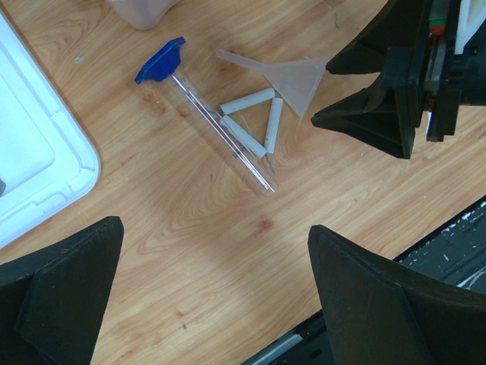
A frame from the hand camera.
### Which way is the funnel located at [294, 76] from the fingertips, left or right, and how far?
Right: 7.6 centimetres

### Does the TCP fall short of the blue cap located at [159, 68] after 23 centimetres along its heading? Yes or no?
No

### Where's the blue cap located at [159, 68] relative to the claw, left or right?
Left

